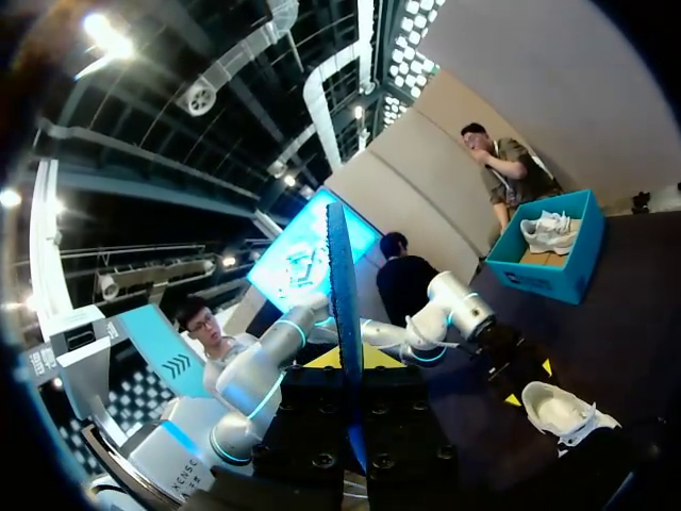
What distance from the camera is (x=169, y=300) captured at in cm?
493.4

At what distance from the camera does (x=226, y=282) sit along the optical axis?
652.2cm

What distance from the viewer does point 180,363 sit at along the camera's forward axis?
168.3cm

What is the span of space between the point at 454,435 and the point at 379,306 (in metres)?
1.68

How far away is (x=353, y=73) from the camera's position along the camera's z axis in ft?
13.77

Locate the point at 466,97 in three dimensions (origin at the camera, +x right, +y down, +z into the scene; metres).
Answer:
(1.066, -1.579, 1.524)

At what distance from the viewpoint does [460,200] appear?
2.14m

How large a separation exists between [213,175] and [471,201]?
539.6 cm

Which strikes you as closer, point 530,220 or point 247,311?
point 530,220

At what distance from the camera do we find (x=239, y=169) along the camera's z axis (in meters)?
4.91

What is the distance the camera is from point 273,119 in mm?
4309

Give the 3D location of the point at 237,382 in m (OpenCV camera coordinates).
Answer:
(-0.220, 0.225, 0.332)

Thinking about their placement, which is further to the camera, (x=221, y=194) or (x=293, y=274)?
(x=221, y=194)

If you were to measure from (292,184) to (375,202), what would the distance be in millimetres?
5217

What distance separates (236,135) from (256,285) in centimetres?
411.5

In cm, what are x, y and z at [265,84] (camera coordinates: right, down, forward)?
(-185.9, -365.5, 326.5)

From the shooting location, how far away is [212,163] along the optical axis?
13.199ft

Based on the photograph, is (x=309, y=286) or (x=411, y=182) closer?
(x=309, y=286)

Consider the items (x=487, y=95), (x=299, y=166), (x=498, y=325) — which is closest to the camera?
(x=498, y=325)

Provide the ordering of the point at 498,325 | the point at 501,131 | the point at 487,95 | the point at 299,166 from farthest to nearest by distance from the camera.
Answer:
the point at 299,166, the point at 501,131, the point at 487,95, the point at 498,325

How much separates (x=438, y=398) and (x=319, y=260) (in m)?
1.46

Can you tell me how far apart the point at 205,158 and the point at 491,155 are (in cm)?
520.8

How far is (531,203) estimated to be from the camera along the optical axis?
0.62m
